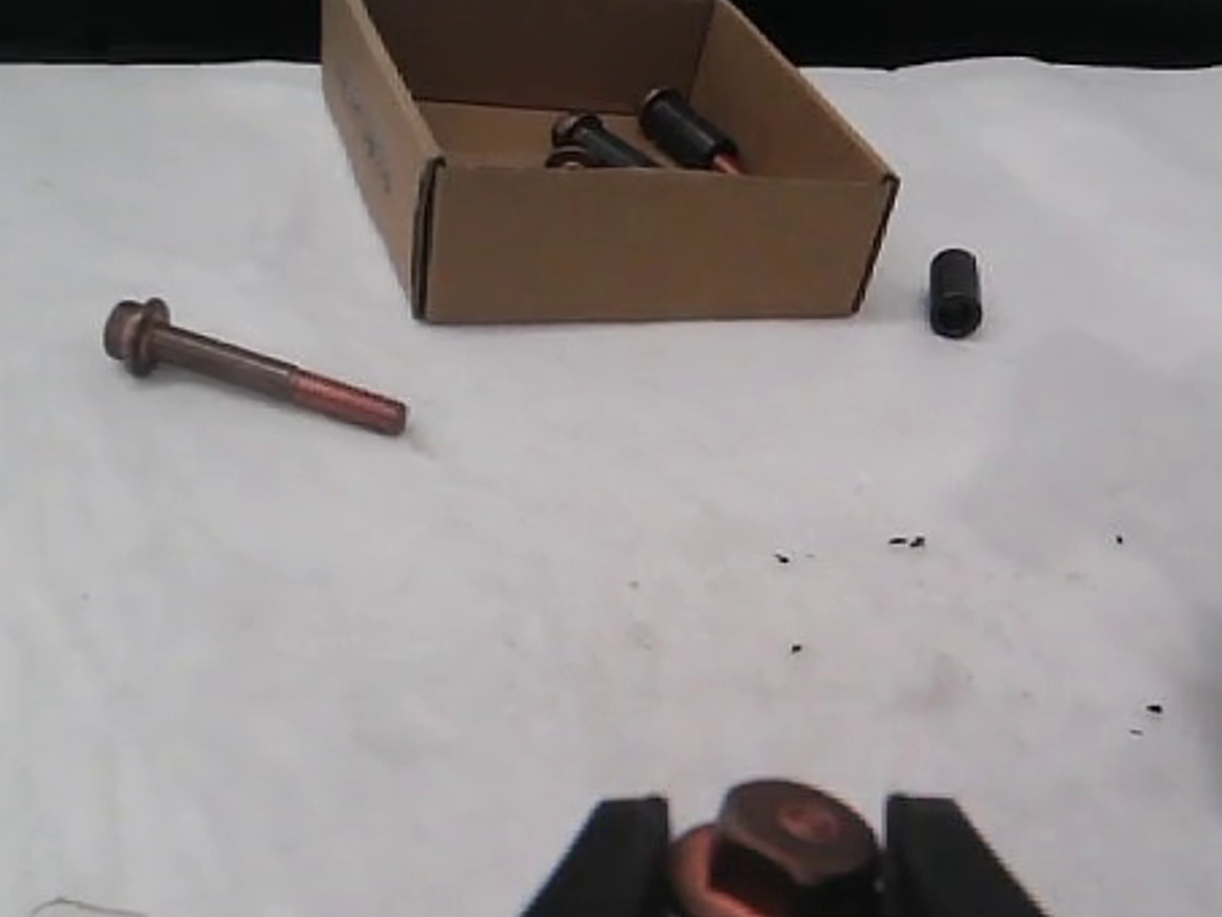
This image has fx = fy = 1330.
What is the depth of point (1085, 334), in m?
0.48
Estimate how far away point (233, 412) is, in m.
0.34
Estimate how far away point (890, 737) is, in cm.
30.5
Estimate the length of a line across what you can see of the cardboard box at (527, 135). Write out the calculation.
Physical span ≈ 16.8 cm
Opposite edges: (341, 135), (855, 135)
Apparent span = 855 − 341 = 514 px
